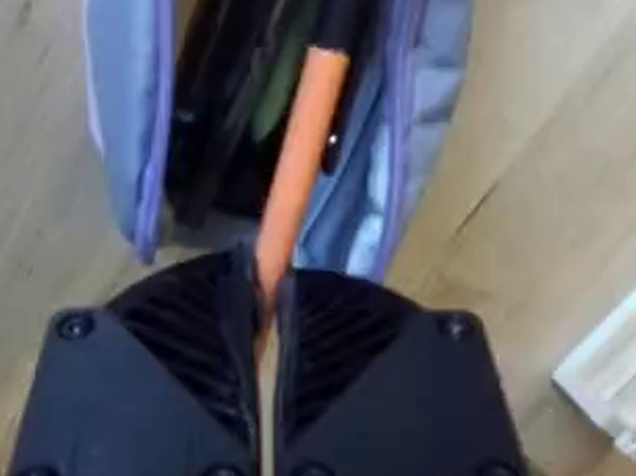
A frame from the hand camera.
Question: The point at x=179, y=317 is how far from the camera? Roughly is fine.
Answer: 6 inches.

Question: Camera-to-point at x=195, y=253 range? Roughly is fine.
Answer: 12 inches.

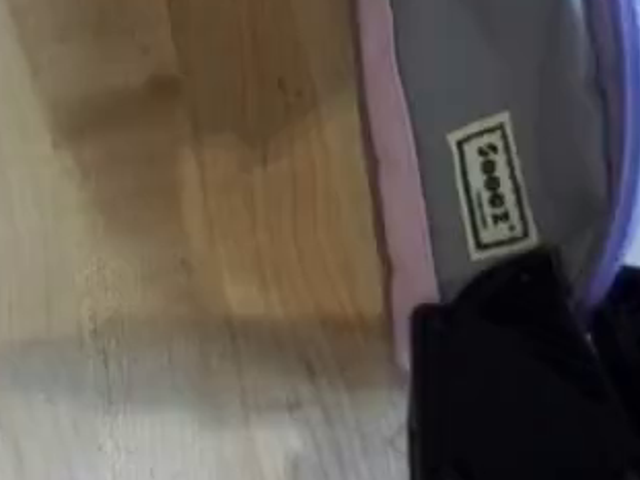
Question: The point at x=81, y=36 is how far from the camera? Roughly is fine.
Answer: 11 inches.

Question: Camera-to-point at x=19, y=256 range? Roughly is fine.
Answer: 10 inches.

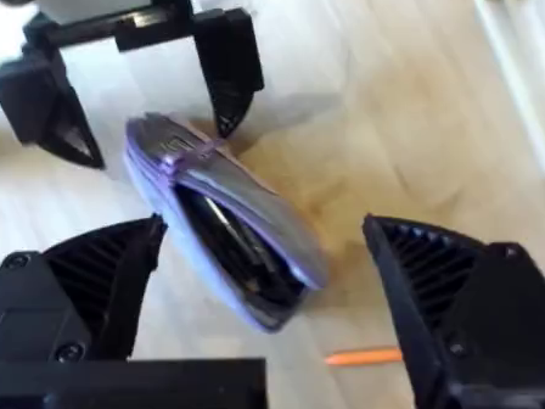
Question: The point at x=348, y=332 is how far from the camera? Roughly is fine.
Answer: 16 inches.

Question: Camera-to-point at x=451, y=101 range? Roughly is fine.
Answer: 17 inches.

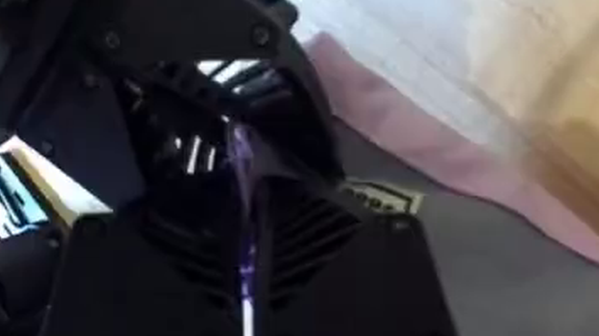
Question: The point at x=210, y=88 is how far from the camera? Roughly is fine.
Answer: 7 inches.

Question: Camera-to-point at x=10, y=73 range? Roughly is fine.
Answer: 7 inches.

